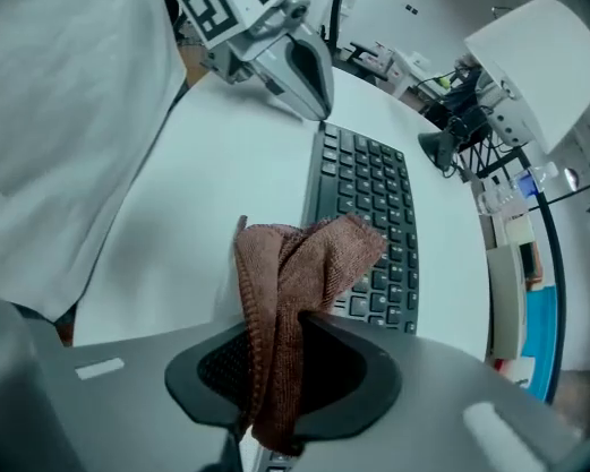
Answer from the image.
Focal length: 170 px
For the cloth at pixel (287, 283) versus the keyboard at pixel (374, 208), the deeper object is the keyboard.
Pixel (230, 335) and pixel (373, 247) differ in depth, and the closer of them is pixel (230, 335).
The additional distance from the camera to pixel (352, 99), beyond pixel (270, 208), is 103 mm.
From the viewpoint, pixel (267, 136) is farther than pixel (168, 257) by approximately 58 mm.
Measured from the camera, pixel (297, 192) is 165 mm away.
